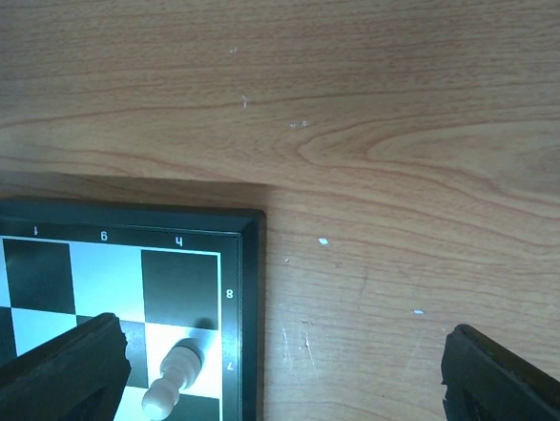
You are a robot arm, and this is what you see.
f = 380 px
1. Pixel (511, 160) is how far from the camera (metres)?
Approx. 0.134 metres
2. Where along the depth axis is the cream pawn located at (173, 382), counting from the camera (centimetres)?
Approx. 14.0 centimetres
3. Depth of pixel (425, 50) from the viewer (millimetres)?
Approx. 132 millimetres
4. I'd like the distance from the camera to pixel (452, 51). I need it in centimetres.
Approx. 13.0 centimetres
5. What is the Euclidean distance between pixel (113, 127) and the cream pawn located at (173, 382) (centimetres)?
Approx. 10.5 centimetres
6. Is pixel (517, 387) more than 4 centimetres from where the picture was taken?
Yep
